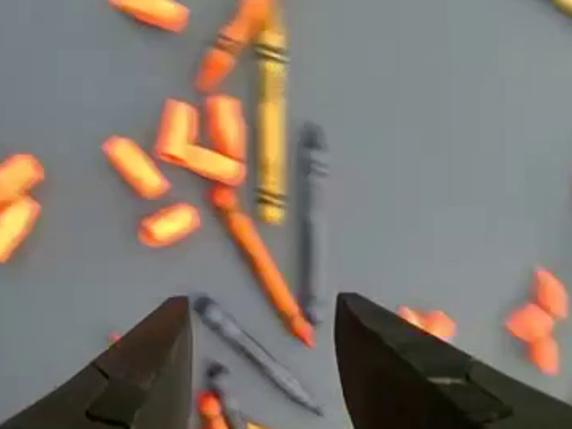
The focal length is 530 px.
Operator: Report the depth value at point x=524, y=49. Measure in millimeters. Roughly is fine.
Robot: About 324mm
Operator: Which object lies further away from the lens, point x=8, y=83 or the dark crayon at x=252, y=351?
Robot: The dark crayon at x=252, y=351
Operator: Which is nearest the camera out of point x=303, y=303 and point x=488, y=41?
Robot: Point x=303, y=303
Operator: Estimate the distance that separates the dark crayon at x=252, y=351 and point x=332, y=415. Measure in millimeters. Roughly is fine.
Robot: About 67mm
